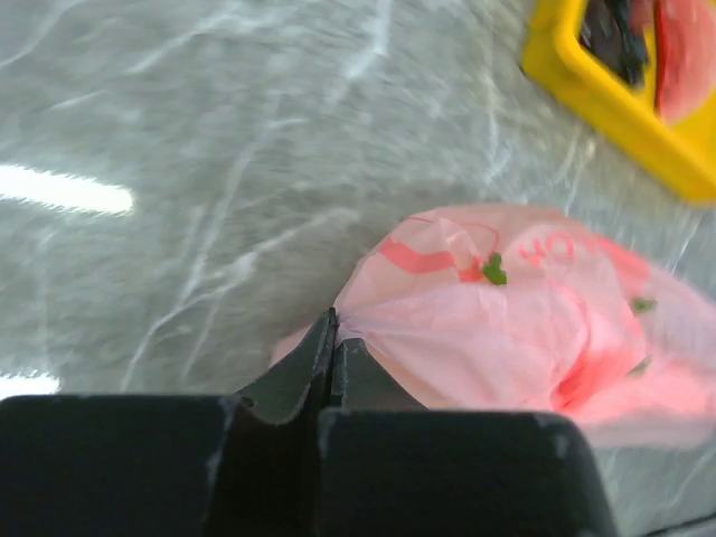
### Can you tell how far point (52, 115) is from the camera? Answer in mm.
235 millimetres

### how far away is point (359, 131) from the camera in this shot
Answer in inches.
13 inches

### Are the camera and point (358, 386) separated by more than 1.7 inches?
yep

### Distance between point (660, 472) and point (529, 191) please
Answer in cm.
42 centimetres

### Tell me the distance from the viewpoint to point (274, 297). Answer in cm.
30 centimetres

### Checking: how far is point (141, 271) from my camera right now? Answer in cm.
26 centimetres

